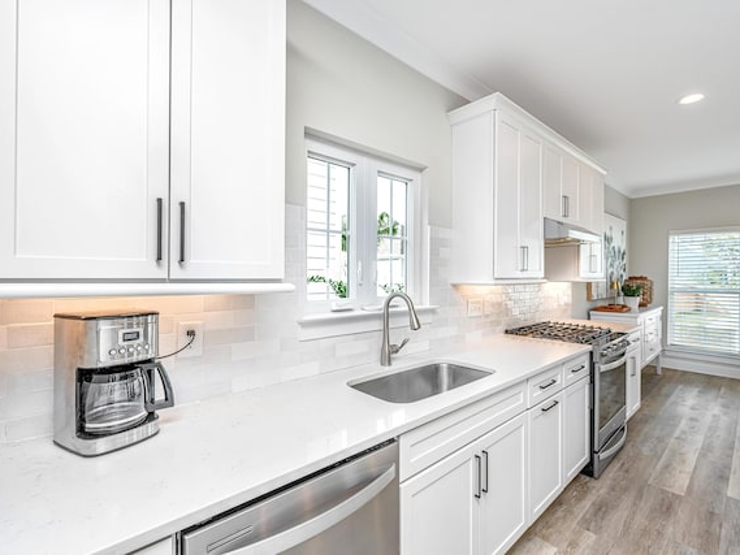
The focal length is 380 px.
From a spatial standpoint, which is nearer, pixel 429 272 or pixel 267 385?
pixel 267 385

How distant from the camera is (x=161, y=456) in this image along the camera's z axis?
101 cm

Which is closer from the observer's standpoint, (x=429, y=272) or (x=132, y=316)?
(x=132, y=316)

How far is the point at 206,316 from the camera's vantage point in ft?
4.79

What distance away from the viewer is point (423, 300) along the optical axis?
7.70ft

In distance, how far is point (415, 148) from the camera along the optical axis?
2.26 meters

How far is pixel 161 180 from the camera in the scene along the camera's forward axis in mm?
1046

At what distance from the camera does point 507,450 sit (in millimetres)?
1729

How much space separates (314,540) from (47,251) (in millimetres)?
938

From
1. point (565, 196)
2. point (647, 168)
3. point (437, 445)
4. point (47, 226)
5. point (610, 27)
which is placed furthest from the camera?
point (647, 168)

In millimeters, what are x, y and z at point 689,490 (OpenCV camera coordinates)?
(2035, 1355, 2406)

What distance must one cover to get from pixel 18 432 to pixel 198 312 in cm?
57

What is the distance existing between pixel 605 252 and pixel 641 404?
1.83 meters

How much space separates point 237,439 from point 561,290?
3.65 m

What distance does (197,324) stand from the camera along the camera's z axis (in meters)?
1.44

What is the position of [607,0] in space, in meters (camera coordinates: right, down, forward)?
(1.13, -1.32, 1.81)

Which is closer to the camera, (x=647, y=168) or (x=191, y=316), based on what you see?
(x=191, y=316)

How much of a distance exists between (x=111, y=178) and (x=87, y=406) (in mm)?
600

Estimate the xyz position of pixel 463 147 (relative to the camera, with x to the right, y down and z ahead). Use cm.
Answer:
(60, -84, 246)

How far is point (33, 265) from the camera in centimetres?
87

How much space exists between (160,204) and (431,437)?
1123mm

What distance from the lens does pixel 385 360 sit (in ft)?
6.46

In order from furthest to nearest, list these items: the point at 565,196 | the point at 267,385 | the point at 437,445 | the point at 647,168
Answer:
the point at 647,168, the point at 565,196, the point at 267,385, the point at 437,445
